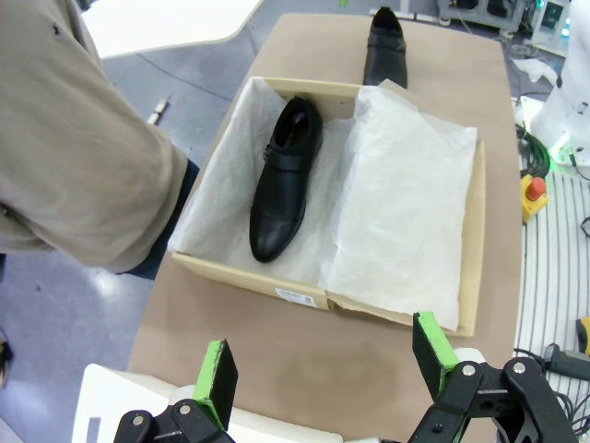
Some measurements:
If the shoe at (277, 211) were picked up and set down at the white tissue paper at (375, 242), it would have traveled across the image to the right.
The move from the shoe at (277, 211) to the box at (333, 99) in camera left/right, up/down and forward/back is 9 cm to the right, 19 cm up and 3 cm forward.
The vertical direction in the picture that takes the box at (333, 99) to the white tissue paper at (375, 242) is down.
